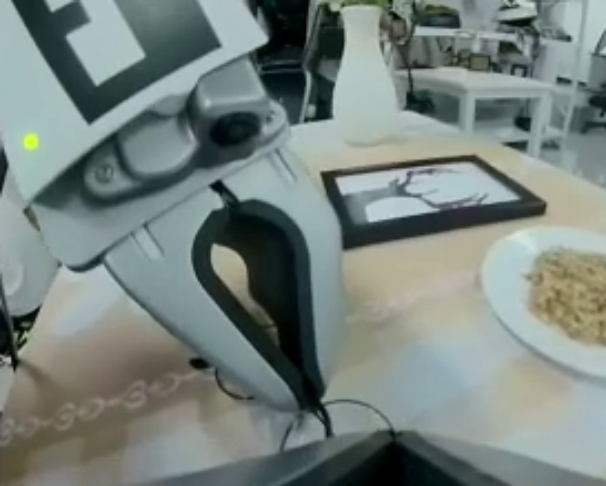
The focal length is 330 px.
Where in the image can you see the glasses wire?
(351,402)

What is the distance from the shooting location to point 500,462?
66mm

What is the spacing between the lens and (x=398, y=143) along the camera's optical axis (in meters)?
0.503

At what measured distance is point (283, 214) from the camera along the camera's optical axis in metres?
0.149

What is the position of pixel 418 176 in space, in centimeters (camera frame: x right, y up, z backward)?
(12.8, 7.8, -36.0)

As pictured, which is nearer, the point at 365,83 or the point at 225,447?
the point at 225,447

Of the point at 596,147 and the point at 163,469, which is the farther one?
the point at 596,147

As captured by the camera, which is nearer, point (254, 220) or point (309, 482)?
point (309, 482)

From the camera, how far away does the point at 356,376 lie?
0.564 feet

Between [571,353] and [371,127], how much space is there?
17.45 inches

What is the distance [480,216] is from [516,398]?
0.593 feet

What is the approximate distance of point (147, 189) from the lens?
12.4 cm

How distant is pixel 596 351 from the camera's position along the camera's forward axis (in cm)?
13.0

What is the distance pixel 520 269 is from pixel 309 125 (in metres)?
0.560

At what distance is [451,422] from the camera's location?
0.440 ft

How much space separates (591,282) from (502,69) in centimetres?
298.6

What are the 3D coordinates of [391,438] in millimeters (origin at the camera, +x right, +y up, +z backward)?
(27, -67, -100)

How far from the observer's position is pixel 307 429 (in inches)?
5.98
